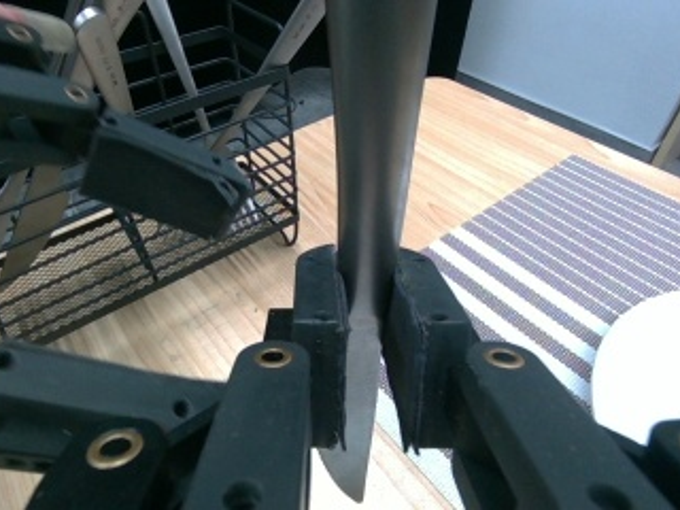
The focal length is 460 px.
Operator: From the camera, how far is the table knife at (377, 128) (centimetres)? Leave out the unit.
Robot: 6
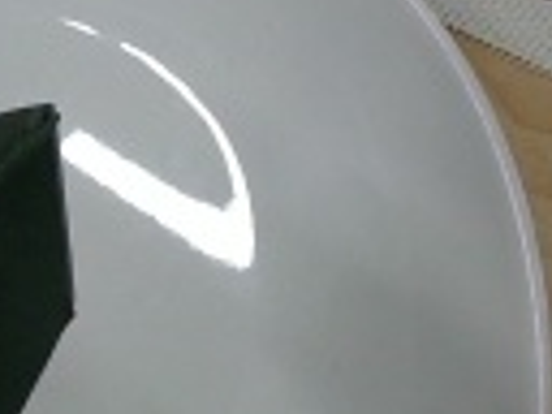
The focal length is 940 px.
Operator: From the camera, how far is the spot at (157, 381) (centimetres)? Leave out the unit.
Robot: 14
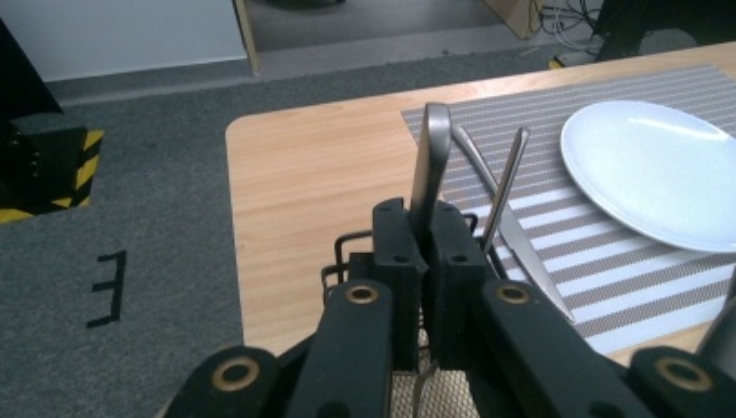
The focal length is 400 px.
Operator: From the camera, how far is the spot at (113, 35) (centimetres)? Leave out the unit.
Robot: 126
